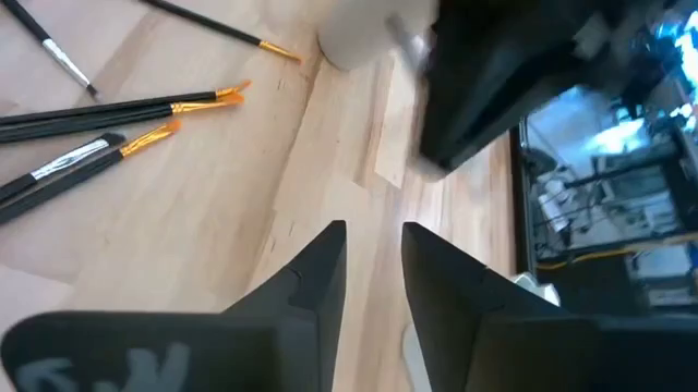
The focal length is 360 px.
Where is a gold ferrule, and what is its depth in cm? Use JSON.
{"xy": [158, 134], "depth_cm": 22.7}
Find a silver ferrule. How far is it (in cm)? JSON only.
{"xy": [81, 152], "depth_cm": 19.8}
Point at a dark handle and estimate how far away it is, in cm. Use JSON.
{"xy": [29, 23], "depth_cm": 19.9}
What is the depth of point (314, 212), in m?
0.299
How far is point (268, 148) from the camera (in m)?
0.286
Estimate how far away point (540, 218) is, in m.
2.602
